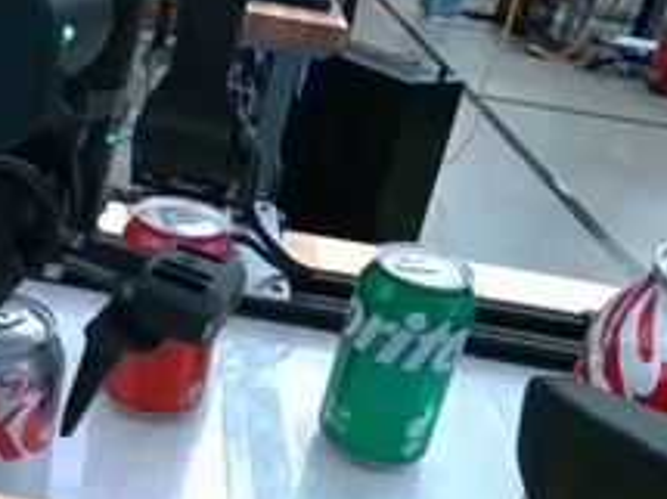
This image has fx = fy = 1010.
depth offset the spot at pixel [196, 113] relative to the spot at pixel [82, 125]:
0.320 m
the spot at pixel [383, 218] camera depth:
2.997 m
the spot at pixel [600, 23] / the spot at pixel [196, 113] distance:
5.497 m
